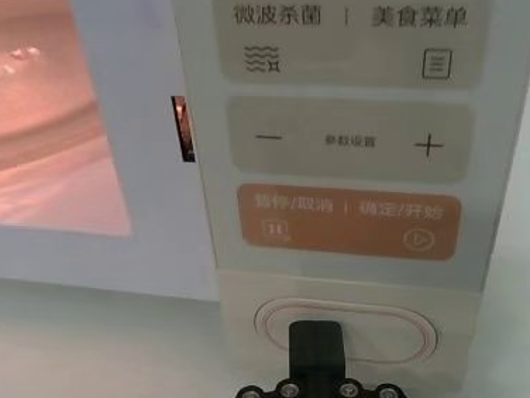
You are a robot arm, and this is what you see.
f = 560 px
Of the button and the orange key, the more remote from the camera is the button.
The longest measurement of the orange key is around 6 cm.
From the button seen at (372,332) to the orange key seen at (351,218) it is 5 cm.
